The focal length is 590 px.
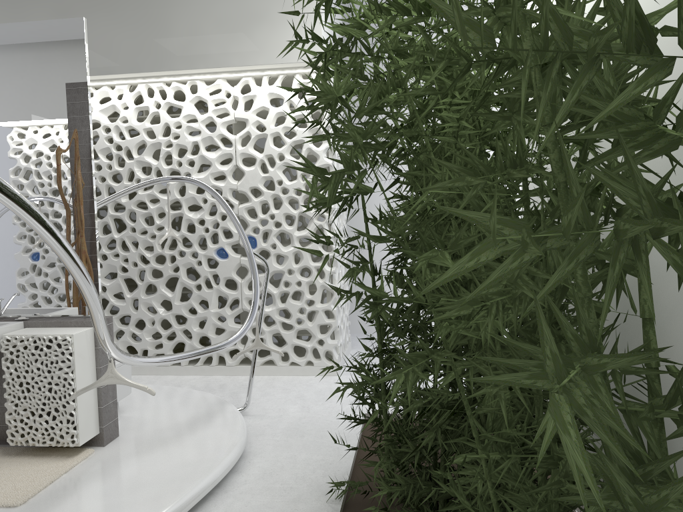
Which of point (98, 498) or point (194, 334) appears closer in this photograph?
point (98, 498)

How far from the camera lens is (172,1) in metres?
5.70

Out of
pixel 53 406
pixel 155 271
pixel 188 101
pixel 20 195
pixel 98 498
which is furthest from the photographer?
pixel 155 271

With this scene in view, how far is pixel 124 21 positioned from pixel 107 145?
129 centimetres

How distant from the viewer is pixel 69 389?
3.66 meters

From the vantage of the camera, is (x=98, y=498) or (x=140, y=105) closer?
(x=98, y=498)

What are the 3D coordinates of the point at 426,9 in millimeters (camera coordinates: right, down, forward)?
(291, -844, 2025)

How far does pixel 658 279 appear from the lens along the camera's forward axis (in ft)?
6.74

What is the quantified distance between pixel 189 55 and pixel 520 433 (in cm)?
531

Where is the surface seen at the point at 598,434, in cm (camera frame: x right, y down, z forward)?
(27, 19, 62)

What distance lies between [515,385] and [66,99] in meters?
4.02

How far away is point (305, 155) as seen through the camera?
6057mm

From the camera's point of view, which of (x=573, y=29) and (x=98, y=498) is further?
(x=98, y=498)

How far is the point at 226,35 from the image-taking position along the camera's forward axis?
565 cm

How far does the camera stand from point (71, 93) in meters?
3.94

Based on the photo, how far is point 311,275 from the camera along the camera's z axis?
20.1 ft

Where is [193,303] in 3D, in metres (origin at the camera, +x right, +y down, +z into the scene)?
(-1.57, 0.50, 6.30)

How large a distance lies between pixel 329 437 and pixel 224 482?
3.13ft

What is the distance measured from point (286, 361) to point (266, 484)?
8.60 ft

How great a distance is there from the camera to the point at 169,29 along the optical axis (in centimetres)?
572

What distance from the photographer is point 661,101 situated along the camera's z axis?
787mm

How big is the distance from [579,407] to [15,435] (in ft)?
13.0

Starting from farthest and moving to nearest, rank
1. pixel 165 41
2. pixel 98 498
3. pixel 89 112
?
pixel 165 41 → pixel 89 112 → pixel 98 498
